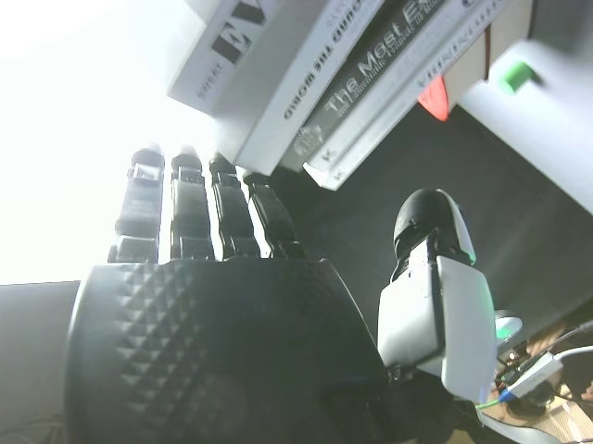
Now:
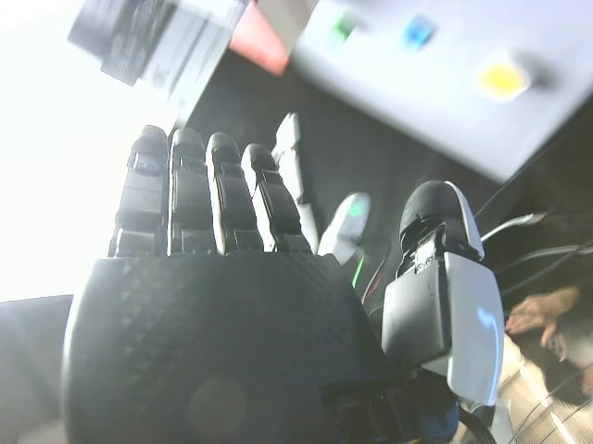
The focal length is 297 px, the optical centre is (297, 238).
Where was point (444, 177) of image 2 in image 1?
[555, 224]
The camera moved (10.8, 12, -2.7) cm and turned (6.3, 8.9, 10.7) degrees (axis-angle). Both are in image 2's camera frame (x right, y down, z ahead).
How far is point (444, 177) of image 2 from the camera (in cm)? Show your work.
In image 1: (555, 224)
Lens distortion: too large to triangulate
Depth ~ 87.6 cm
